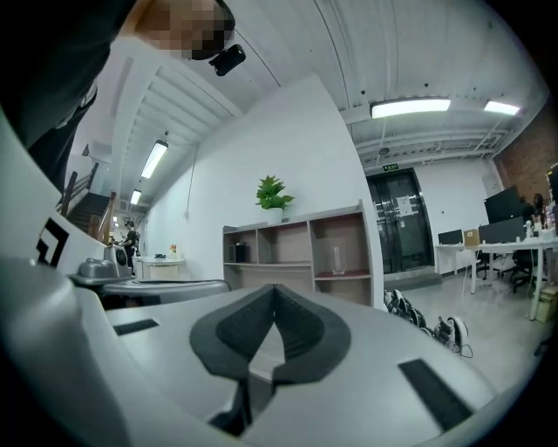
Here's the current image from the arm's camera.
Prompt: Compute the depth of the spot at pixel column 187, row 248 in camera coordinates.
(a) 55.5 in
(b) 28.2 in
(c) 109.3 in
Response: a

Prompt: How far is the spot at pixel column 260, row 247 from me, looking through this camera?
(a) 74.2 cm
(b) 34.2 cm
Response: a

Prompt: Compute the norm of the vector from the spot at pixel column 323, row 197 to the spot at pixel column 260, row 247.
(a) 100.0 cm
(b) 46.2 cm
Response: b

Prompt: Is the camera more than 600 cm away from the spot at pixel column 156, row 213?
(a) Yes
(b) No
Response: b

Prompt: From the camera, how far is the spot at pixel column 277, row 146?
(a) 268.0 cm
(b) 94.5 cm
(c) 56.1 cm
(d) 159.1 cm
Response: b

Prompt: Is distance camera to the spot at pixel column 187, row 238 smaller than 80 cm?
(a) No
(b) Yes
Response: a

